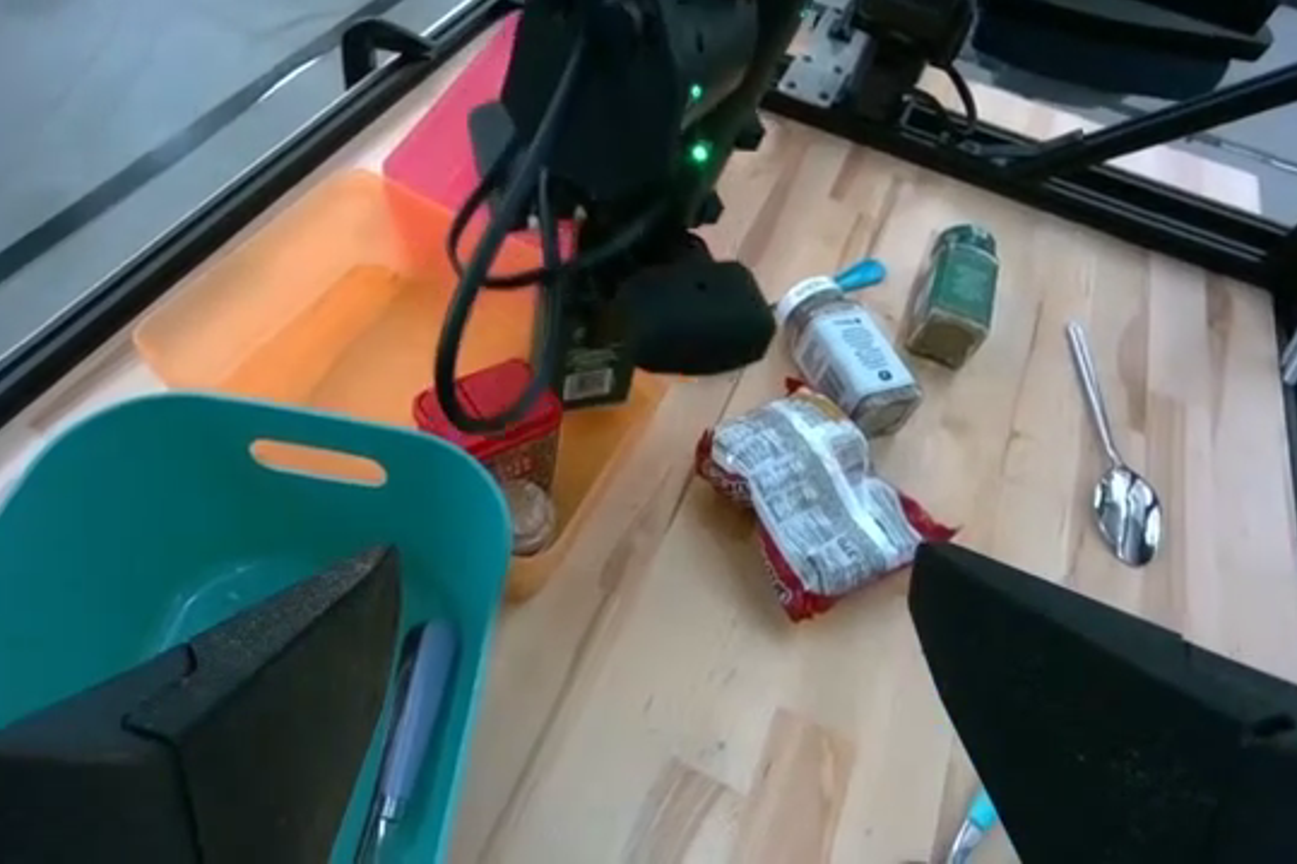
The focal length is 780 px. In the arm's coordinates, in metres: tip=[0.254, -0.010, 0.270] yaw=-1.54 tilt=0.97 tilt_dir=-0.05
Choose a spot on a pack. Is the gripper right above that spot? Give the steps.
Pack: at (585, 379)
Where the gripper would land: (536, 858)
Gap right in the image ≈ 0.014 m
Gap up in the image ≈ 0.227 m
Image right, in the arm's axes = (cos(yaw), sin(yaw)) = (cos(-1.54), sin(-1.54)) = (0.031, -1.000)
Image up, in the arm's axes = (-sin(yaw), cos(yaw)) = (1.000, 0.031)
Move = gap right × image right + gap up × image up = 0.014 × (0.031, -1.000) + 0.227 × (1.000, 0.031) = (0.227, -0.007) m
Goal = tip + move = (0.254, -0.010) + (0.227, -0.007) = (0.481, -0.017) m
Distance to move = √(0.227² + (-0.007)²) = 0.227 m
Lined up (within 0.02 m)? 0.227 ≥ 0.02, so no
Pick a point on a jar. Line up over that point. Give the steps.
Jar: at (499, 451)
Where the gripper would land: (536, 858)
Gap right in the image ≈ -0.029 m
Gap up in the image ≈ 0.162 m
Image right, in the arm's axes = (cos(yaw), sin(yaw)) = (cos(-1.54), sin(-1.54)) = (0.031, -1.000)
Image up, in the arm's axes = (-sin(yaw), cos(yaw)) = (1.000, 0.031)
Move = gap right × image right + gap up × image up = -0.029 × (0.031, -1.000) + 0.162 × (1.000, 0.031) = (0.161, 0.034) m
Goal = tip + move = (0.254, -0.010) + (0.161, 0.034) = (0.415, 0.024) m
Distance to move = √(0.161² + 0.034²) = 0.165 m
Already lined up (within 0.02 m)? 0.165 ≥ 0.02, so no
